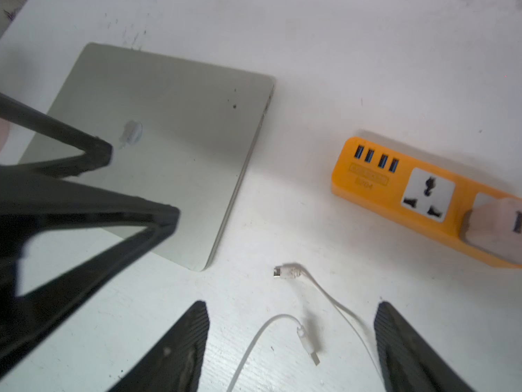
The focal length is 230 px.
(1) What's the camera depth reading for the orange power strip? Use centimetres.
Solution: about 19.4 cm
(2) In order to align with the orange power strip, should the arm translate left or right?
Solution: right
